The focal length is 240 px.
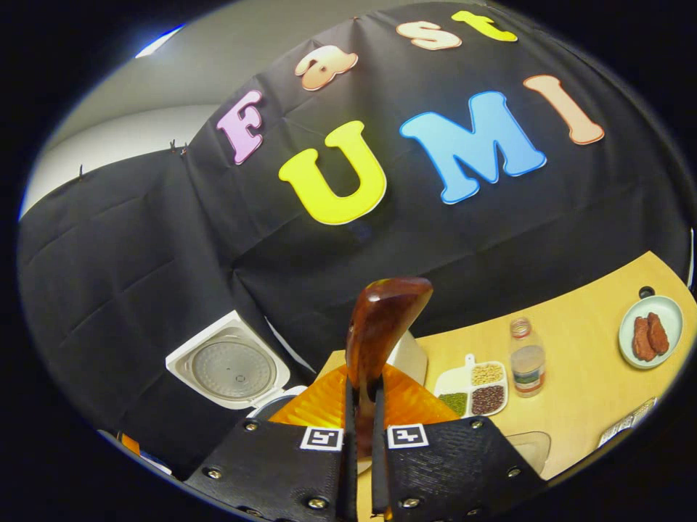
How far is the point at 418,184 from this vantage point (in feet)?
1.983

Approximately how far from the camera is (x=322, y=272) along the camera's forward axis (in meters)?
0.875

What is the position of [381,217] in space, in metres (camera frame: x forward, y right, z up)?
(0.694, 0.099, 0.148)

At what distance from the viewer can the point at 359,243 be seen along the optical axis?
2.503ft

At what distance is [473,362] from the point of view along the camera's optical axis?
0.434m

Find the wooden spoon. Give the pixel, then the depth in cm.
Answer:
(380, 341), 8.8 cm

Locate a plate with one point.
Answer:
(650, 332)

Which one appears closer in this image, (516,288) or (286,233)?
(516,288)

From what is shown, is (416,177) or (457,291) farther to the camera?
(457,291)

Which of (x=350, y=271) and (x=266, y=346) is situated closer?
(x=266, y=346)

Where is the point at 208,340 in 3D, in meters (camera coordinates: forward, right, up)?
(0.408, -0.301, -0.189)

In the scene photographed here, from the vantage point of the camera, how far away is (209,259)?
1.073 m

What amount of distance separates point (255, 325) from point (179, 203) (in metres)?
0.931

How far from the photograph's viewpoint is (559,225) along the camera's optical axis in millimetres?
446

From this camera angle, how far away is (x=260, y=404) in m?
0.446

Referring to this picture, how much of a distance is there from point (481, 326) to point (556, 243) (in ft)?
1.174

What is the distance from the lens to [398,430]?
61 mm

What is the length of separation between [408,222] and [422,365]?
448 mm

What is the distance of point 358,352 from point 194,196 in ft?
4.341

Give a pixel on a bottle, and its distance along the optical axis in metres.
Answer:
(527, 357), 0.234 metres
